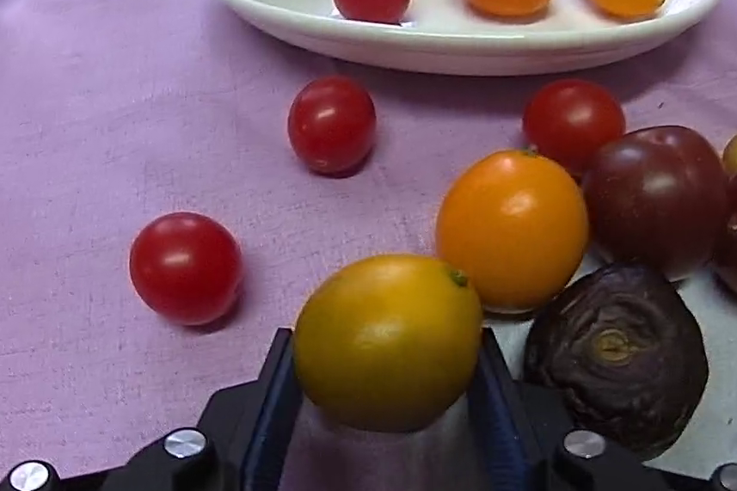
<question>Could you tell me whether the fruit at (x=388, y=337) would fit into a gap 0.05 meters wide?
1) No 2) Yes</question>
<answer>2)</answer>
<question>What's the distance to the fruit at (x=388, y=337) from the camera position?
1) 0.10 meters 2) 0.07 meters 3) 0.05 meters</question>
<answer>1)</answer>
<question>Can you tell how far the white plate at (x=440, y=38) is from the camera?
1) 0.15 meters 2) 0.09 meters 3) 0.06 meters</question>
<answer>1)</answer>
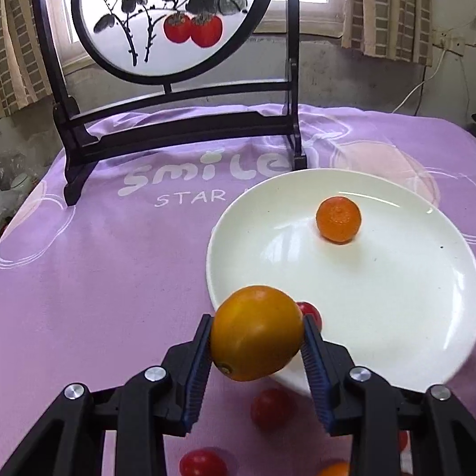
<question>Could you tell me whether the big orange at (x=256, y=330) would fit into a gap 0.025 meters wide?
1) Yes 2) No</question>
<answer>2)</answer>
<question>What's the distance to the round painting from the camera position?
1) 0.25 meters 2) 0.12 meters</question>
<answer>1)</answer>
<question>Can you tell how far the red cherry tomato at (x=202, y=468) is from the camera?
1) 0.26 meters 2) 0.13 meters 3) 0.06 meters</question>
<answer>2)</answer>
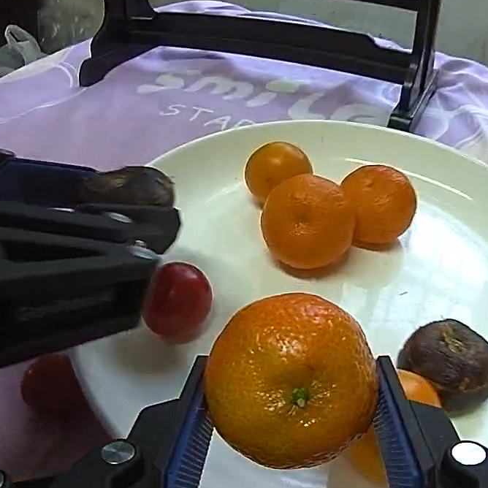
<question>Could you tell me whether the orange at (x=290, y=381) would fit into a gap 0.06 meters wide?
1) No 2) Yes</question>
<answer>2)</answer>
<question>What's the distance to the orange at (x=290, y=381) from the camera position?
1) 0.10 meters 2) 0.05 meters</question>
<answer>1)</answer>
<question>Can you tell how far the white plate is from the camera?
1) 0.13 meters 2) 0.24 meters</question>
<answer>2)</answer>
